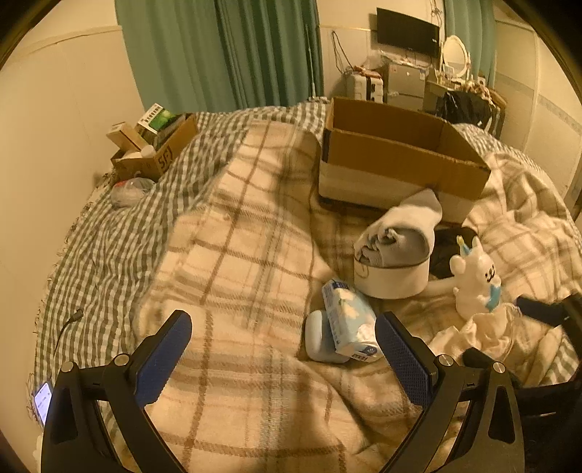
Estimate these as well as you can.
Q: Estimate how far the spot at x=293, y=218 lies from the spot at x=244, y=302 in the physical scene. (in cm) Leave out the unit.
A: 11.7
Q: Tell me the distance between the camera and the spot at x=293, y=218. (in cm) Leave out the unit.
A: 25.9
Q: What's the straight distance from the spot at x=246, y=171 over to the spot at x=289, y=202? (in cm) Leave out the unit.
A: 6.8
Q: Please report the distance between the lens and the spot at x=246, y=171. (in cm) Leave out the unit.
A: 27.0
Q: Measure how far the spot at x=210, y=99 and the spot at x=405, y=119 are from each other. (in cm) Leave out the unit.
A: 153.2
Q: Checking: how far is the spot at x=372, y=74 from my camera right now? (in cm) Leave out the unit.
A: 137.3
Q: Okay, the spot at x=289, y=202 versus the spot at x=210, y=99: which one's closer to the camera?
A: spot at x=289, y=202
